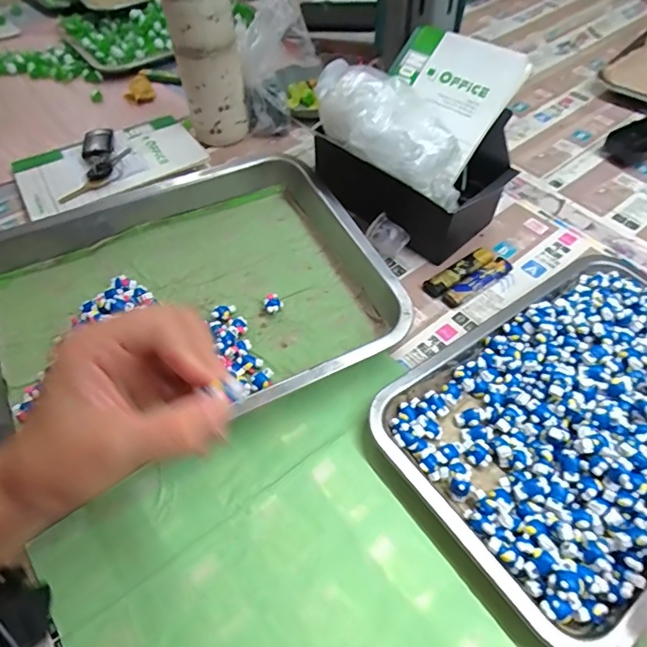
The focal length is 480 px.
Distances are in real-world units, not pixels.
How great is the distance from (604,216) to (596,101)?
10.25 inches

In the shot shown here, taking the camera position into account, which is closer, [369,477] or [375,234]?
[369,477]

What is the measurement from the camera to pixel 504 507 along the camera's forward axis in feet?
1.066

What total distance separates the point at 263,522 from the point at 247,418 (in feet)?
0.280

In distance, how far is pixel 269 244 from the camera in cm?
49.9

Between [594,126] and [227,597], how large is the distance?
0.694 m

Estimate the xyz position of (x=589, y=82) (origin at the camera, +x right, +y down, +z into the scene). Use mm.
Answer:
(397, -360, 720)

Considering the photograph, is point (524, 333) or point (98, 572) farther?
point (524, 333)

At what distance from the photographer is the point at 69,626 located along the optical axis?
29.9 centimetres

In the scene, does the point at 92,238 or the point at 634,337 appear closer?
the point at 634,337

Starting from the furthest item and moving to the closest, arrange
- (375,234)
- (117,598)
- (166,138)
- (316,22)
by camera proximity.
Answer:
(316,22) > (166,138) > (375,234) > (117,598)

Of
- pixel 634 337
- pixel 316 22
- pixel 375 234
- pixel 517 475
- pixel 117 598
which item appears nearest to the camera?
pixel 117 598

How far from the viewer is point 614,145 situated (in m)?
0.589

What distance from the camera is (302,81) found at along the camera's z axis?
67.1 cm

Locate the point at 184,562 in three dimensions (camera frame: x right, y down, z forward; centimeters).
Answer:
(-9.3, 16.0, 32.4)

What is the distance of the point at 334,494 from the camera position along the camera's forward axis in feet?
1.146

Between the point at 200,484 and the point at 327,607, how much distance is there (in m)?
0.124

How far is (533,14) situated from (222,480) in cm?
90.3

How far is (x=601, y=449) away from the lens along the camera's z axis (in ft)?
1.087

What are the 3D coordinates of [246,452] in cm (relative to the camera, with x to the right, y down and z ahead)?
(-6.0, 10.0, 37.6)

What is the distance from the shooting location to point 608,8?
827 mm

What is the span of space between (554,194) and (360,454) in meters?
0.396

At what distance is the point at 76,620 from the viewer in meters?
0.301
